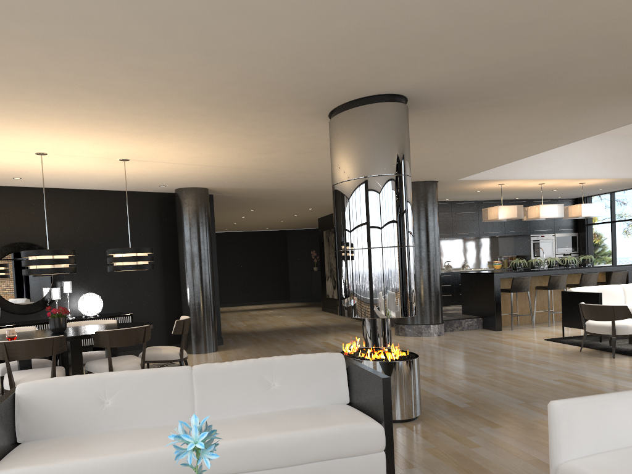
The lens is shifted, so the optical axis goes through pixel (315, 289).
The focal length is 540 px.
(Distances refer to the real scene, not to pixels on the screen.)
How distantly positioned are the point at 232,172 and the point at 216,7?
4.92 metres

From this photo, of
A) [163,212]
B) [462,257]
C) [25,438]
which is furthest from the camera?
[462,257]

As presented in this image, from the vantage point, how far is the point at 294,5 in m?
2.86

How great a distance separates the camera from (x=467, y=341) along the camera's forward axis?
8852 millimetres

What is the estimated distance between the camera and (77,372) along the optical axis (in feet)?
19.3

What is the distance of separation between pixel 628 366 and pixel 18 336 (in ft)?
22.6

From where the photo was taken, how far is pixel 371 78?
406 centimetres

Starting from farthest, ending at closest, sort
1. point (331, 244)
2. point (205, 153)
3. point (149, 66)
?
1. point (331, 244)
2. point (205, 153)
3. point (149, 66)

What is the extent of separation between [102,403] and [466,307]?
8.79m

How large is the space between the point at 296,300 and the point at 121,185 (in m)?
12.5

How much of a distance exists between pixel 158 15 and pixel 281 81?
50.2 inches

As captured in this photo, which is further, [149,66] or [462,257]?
[462,257]

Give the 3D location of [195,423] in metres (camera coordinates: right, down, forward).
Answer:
(-0.32, 0.36, 1.45)

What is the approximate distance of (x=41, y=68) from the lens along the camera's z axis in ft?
11.6

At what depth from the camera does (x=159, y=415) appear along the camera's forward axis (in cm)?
316

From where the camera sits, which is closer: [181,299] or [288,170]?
[288,170]

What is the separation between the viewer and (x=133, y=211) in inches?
352

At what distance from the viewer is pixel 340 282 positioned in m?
4.92

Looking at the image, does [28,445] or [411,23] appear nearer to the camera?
[28,445]

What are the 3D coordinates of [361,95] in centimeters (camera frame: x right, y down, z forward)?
(38, -159, 446)

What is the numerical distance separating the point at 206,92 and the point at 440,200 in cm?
941

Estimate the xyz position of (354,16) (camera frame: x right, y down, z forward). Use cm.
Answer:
(21, -152, 303)

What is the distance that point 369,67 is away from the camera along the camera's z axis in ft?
12.6
